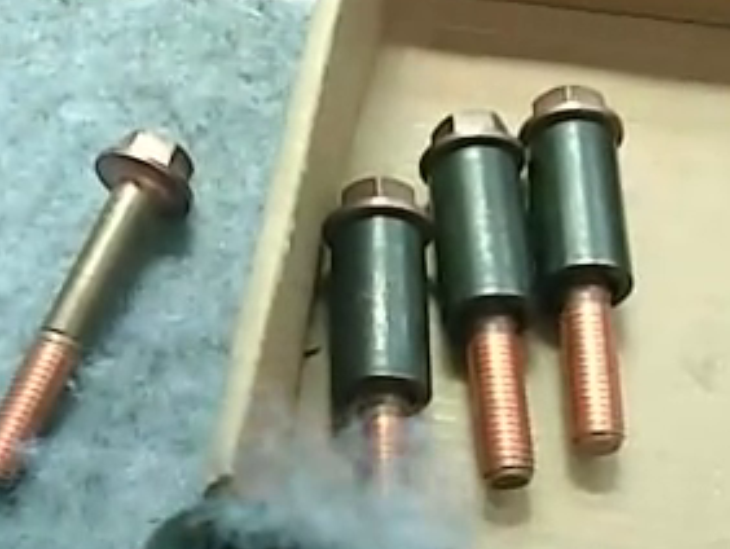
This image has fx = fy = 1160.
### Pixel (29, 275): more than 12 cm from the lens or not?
Yes

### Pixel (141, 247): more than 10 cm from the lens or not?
Yes

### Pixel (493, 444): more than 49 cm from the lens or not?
No

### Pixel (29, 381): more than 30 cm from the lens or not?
No

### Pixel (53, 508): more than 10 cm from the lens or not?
Yes

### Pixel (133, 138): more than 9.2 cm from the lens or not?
Yes

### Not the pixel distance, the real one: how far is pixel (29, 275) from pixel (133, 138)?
3.4 cm

